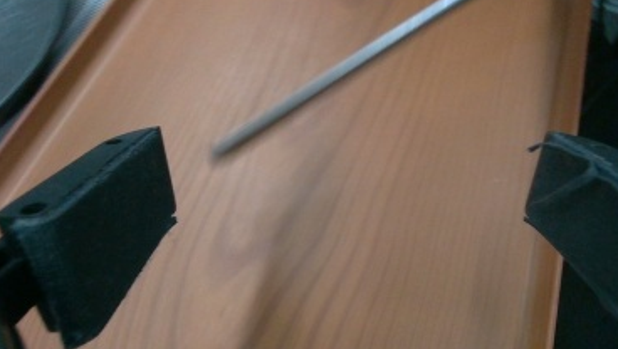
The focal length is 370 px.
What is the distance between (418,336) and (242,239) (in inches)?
3.63

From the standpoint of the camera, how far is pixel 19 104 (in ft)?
0.619

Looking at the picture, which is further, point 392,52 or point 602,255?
point 392,52

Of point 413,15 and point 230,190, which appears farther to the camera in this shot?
point 413,15

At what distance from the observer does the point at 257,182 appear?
18.3 cm

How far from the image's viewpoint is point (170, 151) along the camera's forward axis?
187 mm

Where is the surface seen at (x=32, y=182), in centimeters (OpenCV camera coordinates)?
(-13.2, 0.4, 17.9)

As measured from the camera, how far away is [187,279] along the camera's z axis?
0.167 meters

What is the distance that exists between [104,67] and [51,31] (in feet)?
0.099

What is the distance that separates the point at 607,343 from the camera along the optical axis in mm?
171

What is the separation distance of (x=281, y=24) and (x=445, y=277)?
166 millimetres

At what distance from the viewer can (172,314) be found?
16.2 centimetres

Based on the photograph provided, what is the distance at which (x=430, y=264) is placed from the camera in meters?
0.172

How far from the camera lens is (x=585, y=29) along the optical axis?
0.684ft

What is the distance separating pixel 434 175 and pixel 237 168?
10.1cm

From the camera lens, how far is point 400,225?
17.8 cm

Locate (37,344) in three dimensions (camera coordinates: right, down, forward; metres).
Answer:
(-0.114, 0.072, 0.157)

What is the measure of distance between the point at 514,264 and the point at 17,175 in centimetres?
24.3

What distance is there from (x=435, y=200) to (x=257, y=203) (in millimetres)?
89

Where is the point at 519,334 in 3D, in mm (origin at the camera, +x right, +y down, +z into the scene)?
(97, 74, 162)

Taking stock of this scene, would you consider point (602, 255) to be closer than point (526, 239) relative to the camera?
Yes

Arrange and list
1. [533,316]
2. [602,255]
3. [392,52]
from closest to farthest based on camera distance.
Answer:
[602,255]
[533,316]
[392,52]

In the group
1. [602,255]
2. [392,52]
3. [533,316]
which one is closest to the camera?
[602,255]
